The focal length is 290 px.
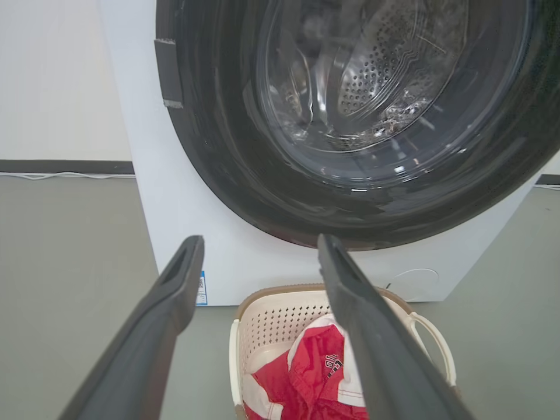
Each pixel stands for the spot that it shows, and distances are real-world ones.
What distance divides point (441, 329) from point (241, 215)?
0.519 metres

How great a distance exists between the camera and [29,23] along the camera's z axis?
66.9 centimetres

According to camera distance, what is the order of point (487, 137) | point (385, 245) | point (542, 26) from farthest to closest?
point (385, 245) → point (487, 137) → point (542, 26)

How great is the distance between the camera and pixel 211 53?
0.278 metres

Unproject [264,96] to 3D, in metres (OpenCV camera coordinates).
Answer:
(-0.019, -0.140, 0.344)

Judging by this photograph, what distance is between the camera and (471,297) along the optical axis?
0.695m

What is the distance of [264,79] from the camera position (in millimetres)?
334

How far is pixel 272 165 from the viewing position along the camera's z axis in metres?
0.375

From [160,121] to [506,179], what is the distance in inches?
18.38

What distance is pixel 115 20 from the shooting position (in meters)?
0.264

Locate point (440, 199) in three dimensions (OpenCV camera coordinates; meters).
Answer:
(0.230, -0.016, 0.416)

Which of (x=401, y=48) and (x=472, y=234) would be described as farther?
(x=472, y=234)

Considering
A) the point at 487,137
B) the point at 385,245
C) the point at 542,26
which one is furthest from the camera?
the point at 385,245

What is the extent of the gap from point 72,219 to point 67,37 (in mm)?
502

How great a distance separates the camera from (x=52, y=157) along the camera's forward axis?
936 mm

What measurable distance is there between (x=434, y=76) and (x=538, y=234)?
0.821 meters

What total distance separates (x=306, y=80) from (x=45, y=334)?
657 mm

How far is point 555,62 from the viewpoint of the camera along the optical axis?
1.030 ft

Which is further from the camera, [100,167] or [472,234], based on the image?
[100,167]

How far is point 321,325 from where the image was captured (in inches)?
19.63

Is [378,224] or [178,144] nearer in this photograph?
[178,144]

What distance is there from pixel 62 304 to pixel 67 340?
9.4cm

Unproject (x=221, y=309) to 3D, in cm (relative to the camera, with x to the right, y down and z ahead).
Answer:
(-12.3, 20.7, 59.4)
